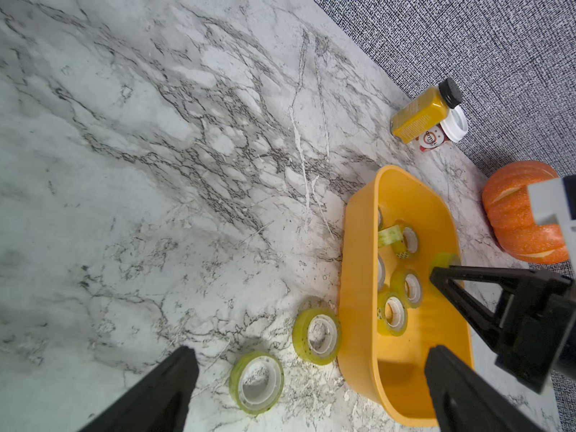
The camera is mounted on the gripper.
the surface at [441, 389] distance from lens:
8.0 cm
camera-nearest of the surface at [531, 95] and the surface at [172, 293]:
the surface at [172, 293]
the surface at [160, 403]/the surface at [103, 217] farther from lens:
the surface at [103, 217]
the surface at [39, 231] depth:
16.5 cm
the surface at [45, 271] distance to camera:
16.1 cm
the surface at [103, 217] to the surface at [39, 231] straight line:
3.2 cm
point-to-point distance the surface at [172, 293]–the surface at [45, 271]:
7.2 cm
